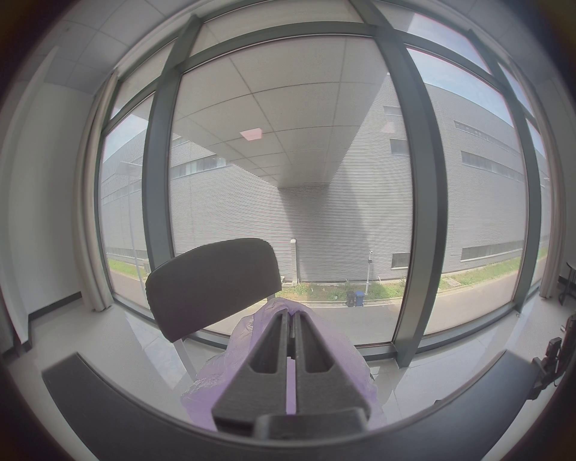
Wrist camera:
Estimate how far from the lens pixel (176, 131) is. Tell me briefly. 789 millimetres from the camera.
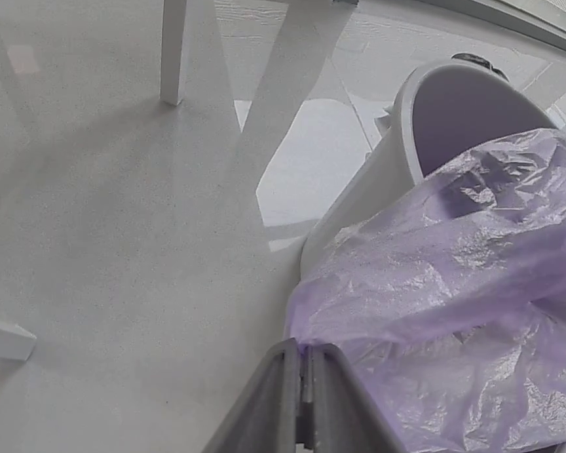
Estimate how far from the lens pixel (19, 235) is. Tell me briefly. 298 millimetres from the camera.
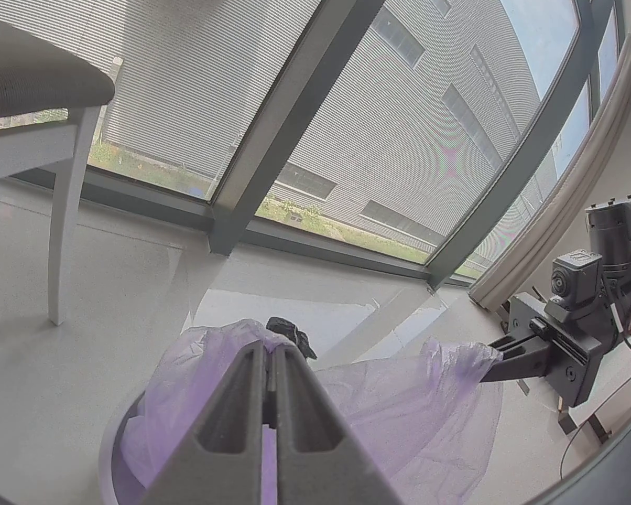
Estimate how far from the lens pixel (250, 189) is. Tell me briefly. 666 millimetres from the camera.
